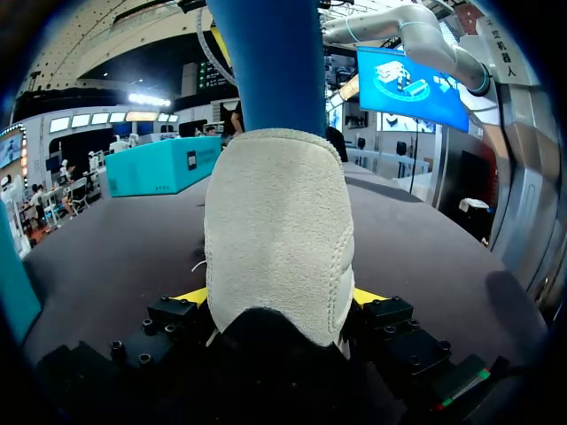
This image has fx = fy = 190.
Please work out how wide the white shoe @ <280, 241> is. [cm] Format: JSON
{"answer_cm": 5.9}
